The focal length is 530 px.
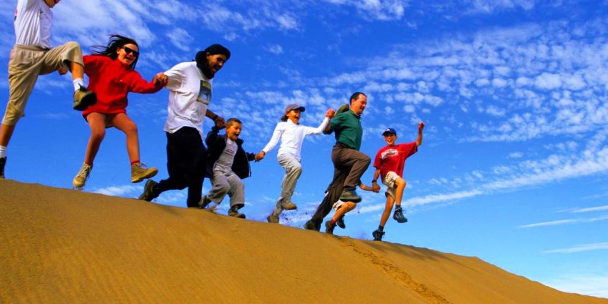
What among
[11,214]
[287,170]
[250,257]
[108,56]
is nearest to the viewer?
[11,214]

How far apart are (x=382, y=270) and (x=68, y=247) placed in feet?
11.0

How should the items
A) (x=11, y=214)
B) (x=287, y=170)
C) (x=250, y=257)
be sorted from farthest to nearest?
1. (x=287, y=170)
2. (x=250, y=257)
3. (x=11, y=214)

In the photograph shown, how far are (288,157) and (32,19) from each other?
3641 millimetres

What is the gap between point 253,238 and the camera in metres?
4.91

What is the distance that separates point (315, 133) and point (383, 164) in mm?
1222

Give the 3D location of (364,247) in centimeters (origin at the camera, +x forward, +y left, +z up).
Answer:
(634, -71, -113)

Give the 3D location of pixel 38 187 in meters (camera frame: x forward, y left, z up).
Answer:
(4.28, 2.15, -0.29)

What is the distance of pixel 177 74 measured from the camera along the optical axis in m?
5.04

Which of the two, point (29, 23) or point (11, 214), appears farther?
point (29, 23)

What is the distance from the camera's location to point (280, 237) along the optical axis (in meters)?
5.34

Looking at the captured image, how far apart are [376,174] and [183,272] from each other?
471 cm

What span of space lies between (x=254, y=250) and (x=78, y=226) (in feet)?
4.88

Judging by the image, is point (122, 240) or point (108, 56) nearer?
point (122, 240)

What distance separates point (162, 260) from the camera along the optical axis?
12.6 feet

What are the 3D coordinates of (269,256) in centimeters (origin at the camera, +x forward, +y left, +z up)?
(466, 30, -91)

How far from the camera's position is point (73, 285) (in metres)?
3.20

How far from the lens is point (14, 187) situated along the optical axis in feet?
13.4

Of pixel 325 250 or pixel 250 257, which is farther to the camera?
pixel 325 250

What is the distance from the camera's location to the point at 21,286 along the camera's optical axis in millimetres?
3003

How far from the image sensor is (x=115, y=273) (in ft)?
11.4

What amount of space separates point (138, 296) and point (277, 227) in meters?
2.54

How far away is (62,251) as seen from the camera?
3.46m
